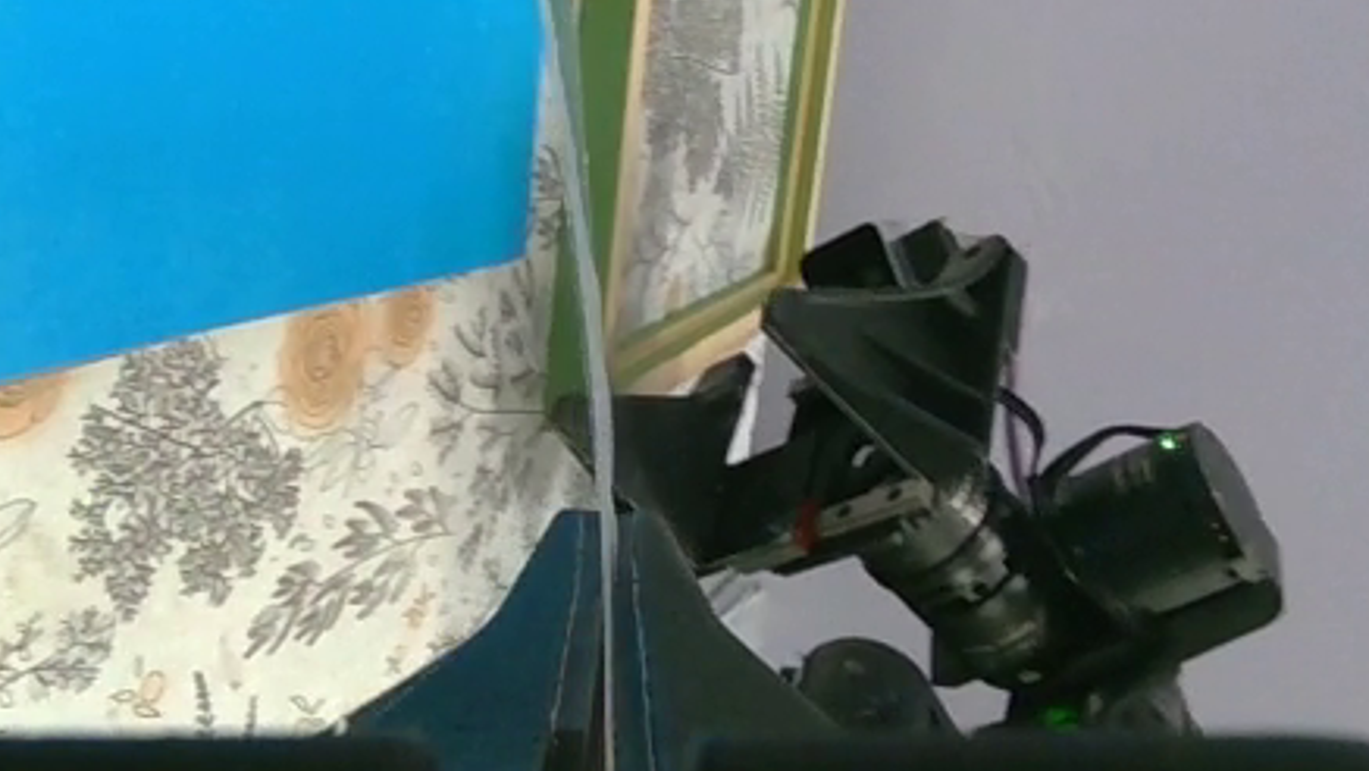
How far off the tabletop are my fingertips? 13.2 centimetres
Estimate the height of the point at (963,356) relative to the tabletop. 14.4 centimetres
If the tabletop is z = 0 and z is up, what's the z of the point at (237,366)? 0.0 centimetres
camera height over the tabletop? 17.7 centimetres
